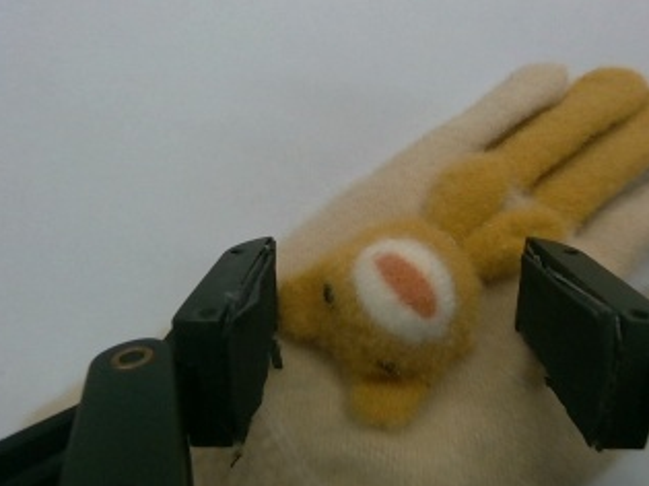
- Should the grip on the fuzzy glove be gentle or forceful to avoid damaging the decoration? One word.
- Gentle
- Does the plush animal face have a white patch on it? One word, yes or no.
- Yes
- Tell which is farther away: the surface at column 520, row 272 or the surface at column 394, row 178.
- the surface at column 394, row 178
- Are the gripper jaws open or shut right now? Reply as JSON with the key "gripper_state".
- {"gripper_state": "open"}
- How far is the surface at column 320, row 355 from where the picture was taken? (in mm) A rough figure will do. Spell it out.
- ninety-one millimetres
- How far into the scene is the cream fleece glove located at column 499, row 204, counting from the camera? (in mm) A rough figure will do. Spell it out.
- one hundred seventeen millimetres
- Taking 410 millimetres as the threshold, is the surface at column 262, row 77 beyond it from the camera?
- no
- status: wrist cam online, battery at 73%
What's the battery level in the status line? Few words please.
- Battery at 73%
